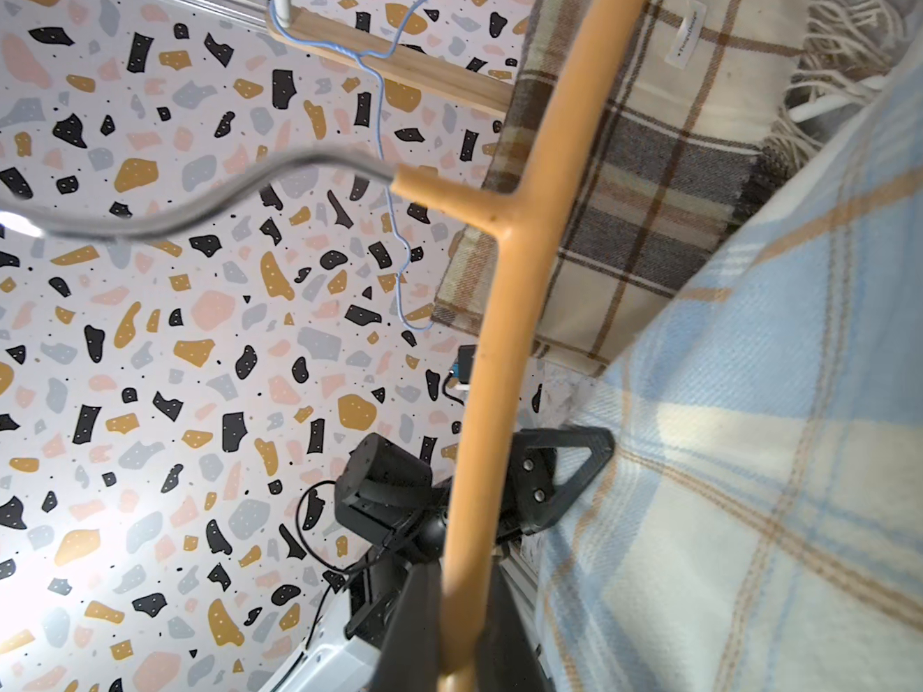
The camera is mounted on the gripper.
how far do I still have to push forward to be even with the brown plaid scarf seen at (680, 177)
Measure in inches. 15.3in
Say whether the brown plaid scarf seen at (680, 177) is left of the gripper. nope
